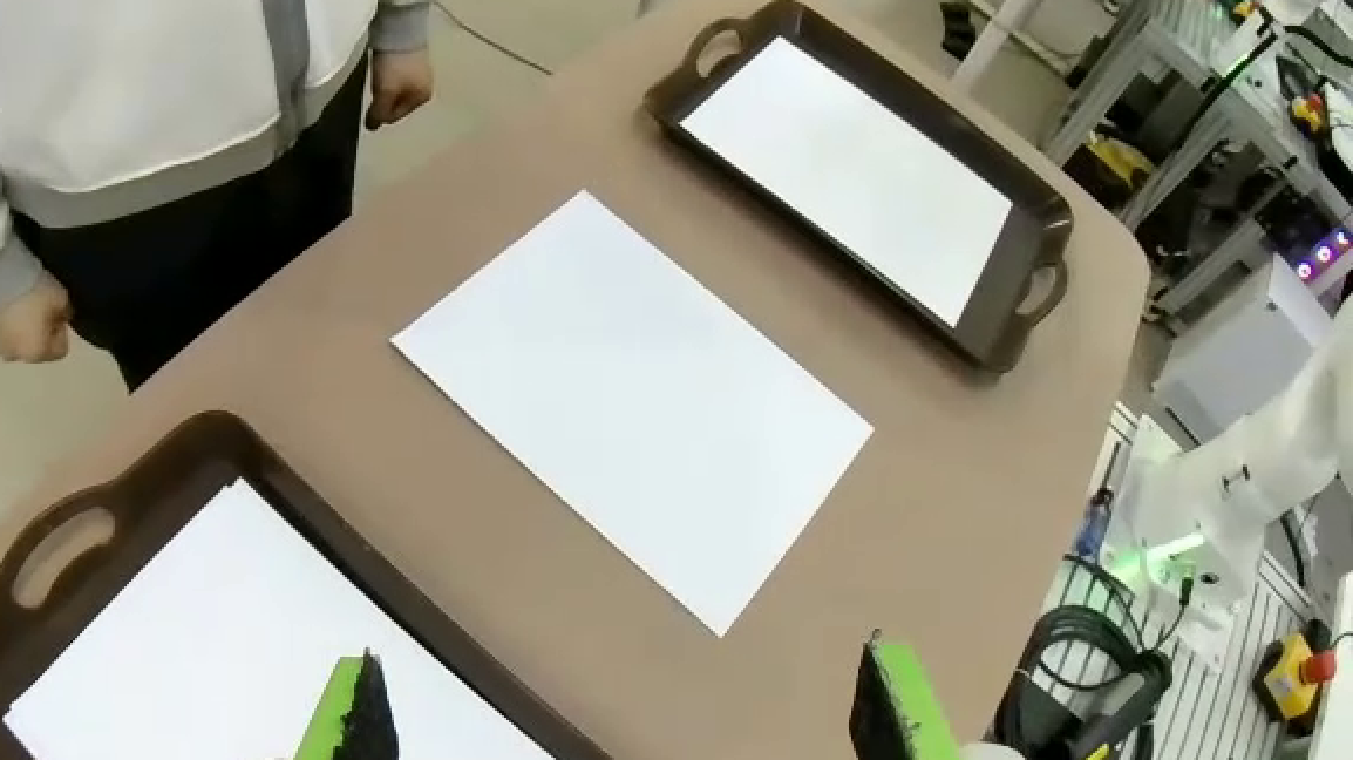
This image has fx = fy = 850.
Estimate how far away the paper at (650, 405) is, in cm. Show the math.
Real size ≈ 29.3 cm
Endpoints: (490, 265), (797, 533)
Size in the image = √((797 - 490)² + (533 - 265)²) = 408 px
Depth = focal length · real size / size in the image = 850 · 29.3 / 408 = 61.0 cm
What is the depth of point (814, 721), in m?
0.512
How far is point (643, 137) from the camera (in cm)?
70.9
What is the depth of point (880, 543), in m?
0.582
